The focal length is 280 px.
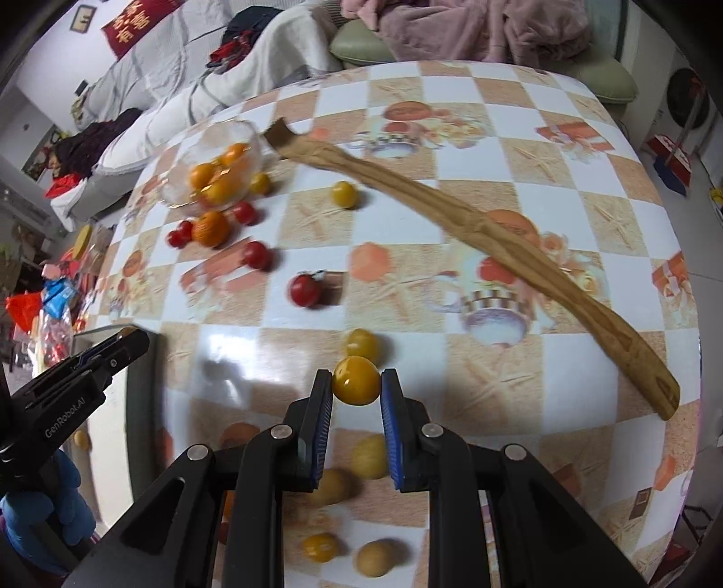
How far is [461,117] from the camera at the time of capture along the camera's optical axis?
0.219m

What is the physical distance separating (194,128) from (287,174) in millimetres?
304

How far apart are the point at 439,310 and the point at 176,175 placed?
1.034 feet

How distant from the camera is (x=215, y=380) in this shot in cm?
19.8

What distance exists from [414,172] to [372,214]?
5.5 centimetres

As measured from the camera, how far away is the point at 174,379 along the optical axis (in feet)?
0.688

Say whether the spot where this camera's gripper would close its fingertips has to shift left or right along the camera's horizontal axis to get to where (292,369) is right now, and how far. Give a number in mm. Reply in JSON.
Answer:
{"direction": "left", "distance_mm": 44}

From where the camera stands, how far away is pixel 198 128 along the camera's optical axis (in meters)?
0.347

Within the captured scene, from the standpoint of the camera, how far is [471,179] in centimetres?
19.6

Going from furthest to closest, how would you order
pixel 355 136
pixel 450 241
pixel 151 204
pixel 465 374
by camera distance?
pixel 151 204 > pixel 355 136 > pixel 450 241 > pixel 465 374

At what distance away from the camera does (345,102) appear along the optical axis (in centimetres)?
26.6

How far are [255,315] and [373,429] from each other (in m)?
0.121

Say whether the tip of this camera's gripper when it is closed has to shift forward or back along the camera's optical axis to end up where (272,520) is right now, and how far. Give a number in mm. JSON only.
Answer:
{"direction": "back", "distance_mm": 85}

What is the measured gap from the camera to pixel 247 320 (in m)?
0.206

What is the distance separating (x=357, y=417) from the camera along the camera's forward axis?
164mm

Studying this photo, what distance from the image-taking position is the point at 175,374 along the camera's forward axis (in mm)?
211

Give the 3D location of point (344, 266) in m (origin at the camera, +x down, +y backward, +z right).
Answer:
(-0.031, -0.199, -0.008)

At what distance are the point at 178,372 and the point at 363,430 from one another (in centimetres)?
17.4

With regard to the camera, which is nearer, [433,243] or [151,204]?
[433,243]

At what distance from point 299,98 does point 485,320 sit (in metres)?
0.351

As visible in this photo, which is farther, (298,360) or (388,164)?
(388,164)

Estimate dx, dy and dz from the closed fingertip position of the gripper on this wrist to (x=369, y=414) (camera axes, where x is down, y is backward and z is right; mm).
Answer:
(29, -34, 8)

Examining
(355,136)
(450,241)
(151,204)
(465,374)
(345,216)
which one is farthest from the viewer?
(151,204)

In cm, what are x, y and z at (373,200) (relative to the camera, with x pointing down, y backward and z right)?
(-8.7, -21.1, 1.5)

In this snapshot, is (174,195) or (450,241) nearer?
(450,241)

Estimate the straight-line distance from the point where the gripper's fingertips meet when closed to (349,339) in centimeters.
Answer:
3.9

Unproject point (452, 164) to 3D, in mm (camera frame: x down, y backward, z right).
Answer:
(-123, -204, 84)
